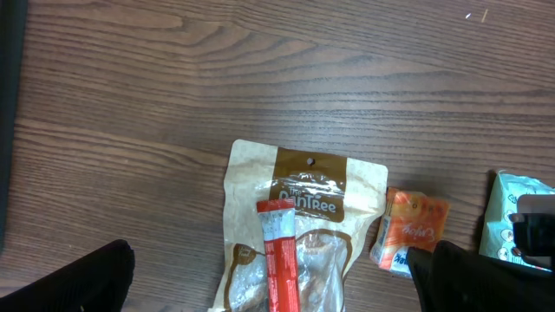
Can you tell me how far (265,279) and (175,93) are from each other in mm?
197

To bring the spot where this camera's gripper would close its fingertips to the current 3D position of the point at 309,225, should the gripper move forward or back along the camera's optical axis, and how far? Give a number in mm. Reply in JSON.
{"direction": "forward", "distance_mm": 158}

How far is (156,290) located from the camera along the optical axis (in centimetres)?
28.4

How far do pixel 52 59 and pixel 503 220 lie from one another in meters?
0.46

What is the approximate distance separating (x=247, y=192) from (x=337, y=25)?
18.0 centimetres

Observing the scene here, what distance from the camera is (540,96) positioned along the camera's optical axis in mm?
278

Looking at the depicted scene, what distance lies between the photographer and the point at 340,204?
26.1 cm

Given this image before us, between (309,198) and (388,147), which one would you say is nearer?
(309,198)

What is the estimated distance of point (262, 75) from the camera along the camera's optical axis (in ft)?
0.89

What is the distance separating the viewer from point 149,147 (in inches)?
10.76

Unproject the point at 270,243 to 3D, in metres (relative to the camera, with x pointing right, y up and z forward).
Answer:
(-0.007, -0.074, 0.243)

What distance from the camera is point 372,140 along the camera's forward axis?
0.910ft

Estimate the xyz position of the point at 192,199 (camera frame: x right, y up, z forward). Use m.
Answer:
(-0.084, -0.042, 0.278)

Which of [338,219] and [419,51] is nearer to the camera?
[338,219]

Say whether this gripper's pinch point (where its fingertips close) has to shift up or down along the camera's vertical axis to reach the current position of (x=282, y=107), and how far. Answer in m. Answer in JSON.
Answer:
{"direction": "up", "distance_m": 0.082}

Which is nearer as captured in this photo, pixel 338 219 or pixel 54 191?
pixel 338 219

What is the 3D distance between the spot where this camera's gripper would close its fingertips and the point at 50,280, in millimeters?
61

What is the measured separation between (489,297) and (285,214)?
189 millimetres

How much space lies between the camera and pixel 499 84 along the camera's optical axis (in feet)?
0.91

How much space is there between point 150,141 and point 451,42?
0.31 m

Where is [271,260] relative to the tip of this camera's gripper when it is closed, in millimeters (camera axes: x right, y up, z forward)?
(-5, -56, 149)

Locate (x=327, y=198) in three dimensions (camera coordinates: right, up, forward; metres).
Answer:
(0.045, -0.039, 0.261)

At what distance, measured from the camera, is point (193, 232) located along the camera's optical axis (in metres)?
0.28

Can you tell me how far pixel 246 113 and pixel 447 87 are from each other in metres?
0.20

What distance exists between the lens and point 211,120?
0.894 ft
